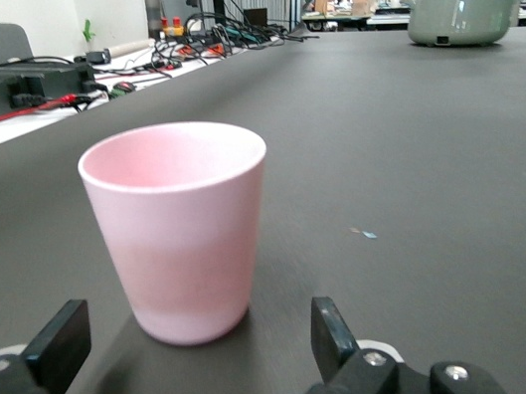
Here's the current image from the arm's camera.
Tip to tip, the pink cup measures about 100 millimeters.
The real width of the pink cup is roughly 60 millimeters.
